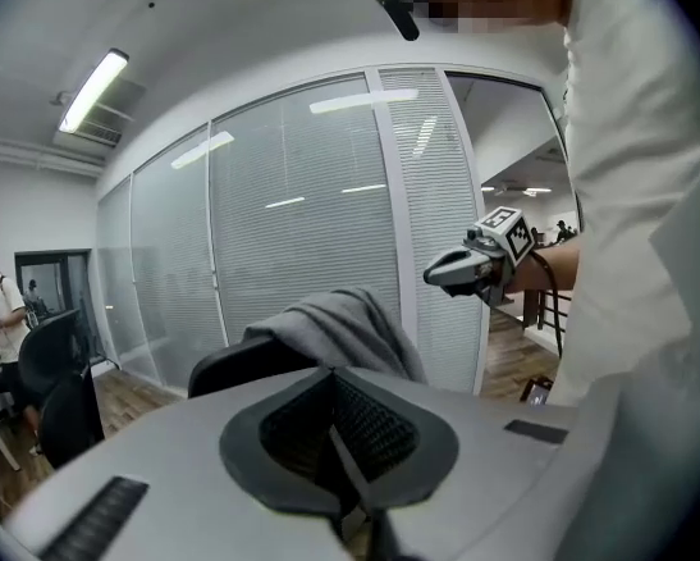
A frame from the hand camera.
Operator: Depth of point (151,306) from the viewer?
A: 0.653 m
B: 0.310 m
C: 1.374 m
D: 0.147 m
Robot: C
Operator: Could you estimate how far point (438,101) is from the camera?
A: 1.801 m
B: 0.894 m
C: 0.444 m
Robot: B
Operator: What's the camera depth reading for point (160,232)?
A: 1.846 m
B: 1.235 m
Robot: B
